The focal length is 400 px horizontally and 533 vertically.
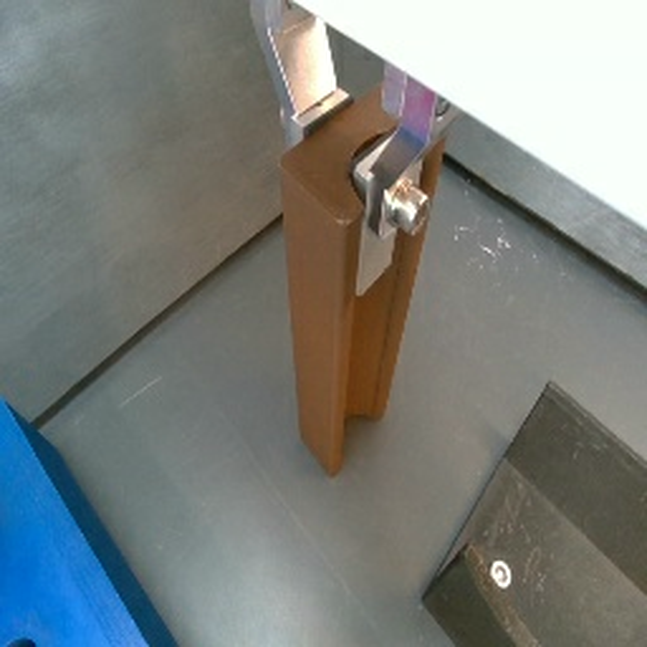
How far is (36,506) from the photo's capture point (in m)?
0.174

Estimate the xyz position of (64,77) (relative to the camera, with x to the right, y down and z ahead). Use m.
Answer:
(-0.154, -0.114, 0.239)

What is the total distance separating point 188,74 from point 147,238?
91mm

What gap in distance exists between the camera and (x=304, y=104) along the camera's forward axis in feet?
0.436

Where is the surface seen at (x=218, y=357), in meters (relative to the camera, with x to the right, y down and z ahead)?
(-0.065, 0.016, 0.266)

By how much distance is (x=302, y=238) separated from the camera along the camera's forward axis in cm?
13.9

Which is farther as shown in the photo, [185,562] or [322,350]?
[185,562]

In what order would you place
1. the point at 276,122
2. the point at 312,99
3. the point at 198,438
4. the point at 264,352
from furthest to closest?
the point at 276,122
the point at 264,352
the point at 198,438
the point at 312,99

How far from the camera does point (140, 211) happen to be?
0.865 ft

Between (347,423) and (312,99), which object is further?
(347,423)

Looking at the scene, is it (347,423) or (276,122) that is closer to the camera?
(347,423)

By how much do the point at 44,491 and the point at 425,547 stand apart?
0.187 m

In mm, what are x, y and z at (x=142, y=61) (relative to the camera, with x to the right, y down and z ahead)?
(-115, -132, 260)

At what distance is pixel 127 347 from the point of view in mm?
267

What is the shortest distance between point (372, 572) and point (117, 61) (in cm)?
27.8

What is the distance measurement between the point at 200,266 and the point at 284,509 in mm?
143

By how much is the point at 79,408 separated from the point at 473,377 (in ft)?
0.831

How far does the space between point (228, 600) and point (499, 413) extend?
17.6 cm

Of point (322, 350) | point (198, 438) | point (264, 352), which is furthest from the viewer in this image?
point (264, 352)

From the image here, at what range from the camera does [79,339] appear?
0.819 ft

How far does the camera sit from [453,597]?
163 millimetres

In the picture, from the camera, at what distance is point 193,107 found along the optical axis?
0.910ft

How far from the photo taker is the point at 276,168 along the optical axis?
31.2 centimetres
